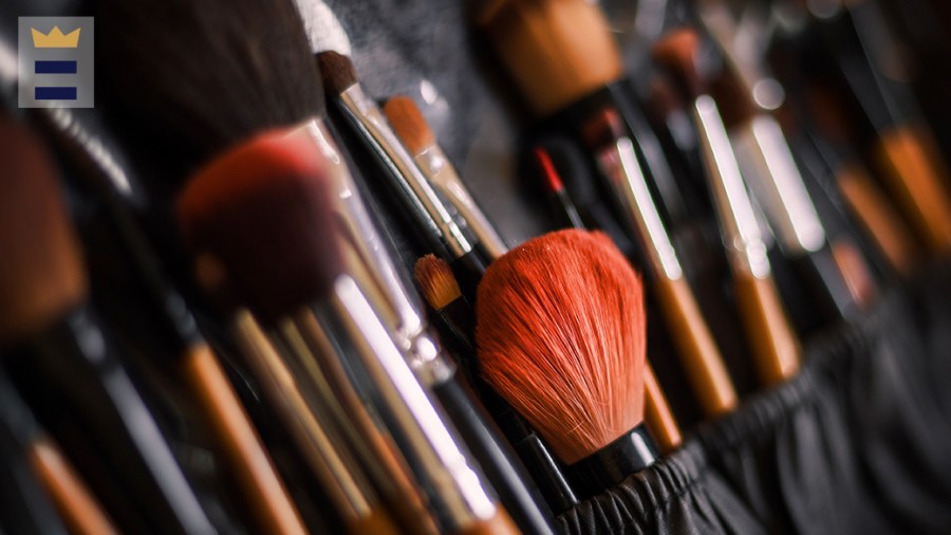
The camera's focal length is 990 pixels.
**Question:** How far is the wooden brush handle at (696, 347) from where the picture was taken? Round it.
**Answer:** 24 cm

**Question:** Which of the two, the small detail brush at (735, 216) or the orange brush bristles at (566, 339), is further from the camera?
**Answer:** the small detail brush

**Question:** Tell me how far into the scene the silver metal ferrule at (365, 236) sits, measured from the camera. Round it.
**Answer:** 20 cm

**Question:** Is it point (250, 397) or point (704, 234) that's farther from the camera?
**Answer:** point (704, 234)

